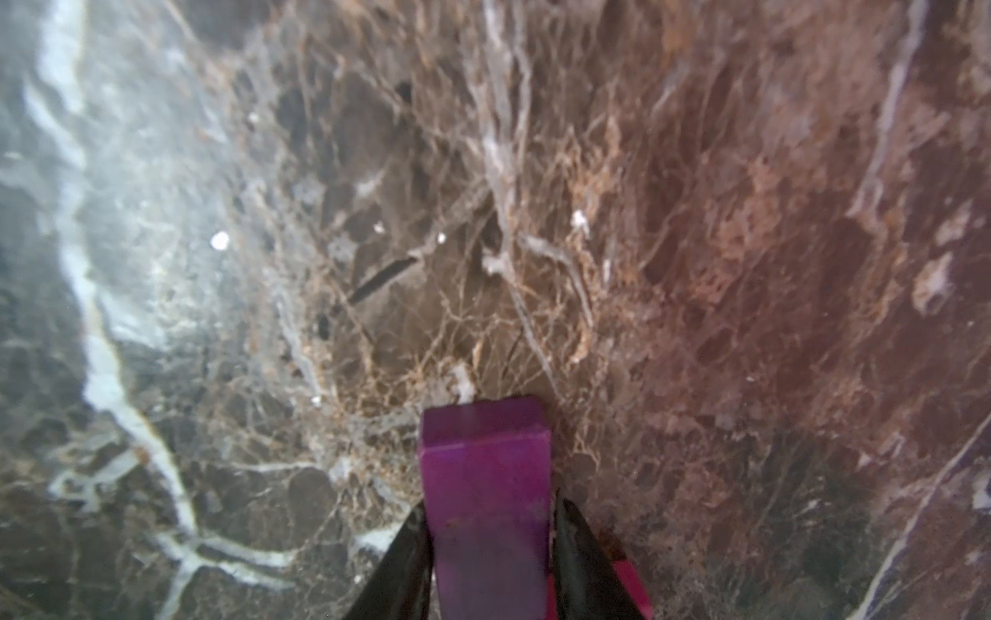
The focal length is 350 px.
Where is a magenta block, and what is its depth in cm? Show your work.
Pixel: (483, 442)
Endpoints: (426, 508), (550, 508)
Size in the image = 550 - 426 = 124 px
Physical size ≈ 2.9 cm
Depth = focal length × physical size / size in the image = 350 × 2.9 / 124 = 8.2 cm
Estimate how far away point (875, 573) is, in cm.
14.3
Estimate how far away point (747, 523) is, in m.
0.120
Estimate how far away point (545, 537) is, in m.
0.085
